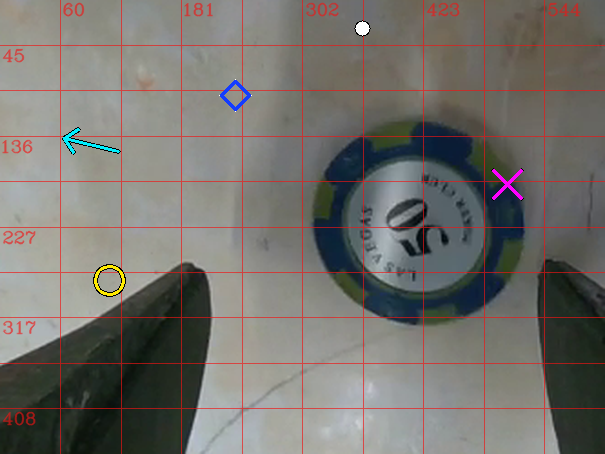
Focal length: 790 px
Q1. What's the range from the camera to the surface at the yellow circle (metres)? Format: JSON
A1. {"value_m": 0.183}

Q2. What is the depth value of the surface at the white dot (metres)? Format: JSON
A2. {"value_m": 0.136}

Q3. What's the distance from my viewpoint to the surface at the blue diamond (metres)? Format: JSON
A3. {"value_m": 0.151}

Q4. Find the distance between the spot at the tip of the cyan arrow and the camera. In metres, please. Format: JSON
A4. {"value_m": 0.168}

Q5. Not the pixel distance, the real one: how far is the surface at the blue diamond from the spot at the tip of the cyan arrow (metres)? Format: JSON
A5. {"value_m": 0.041}

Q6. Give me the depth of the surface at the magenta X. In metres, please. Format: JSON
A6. {"value_m": 0.140}

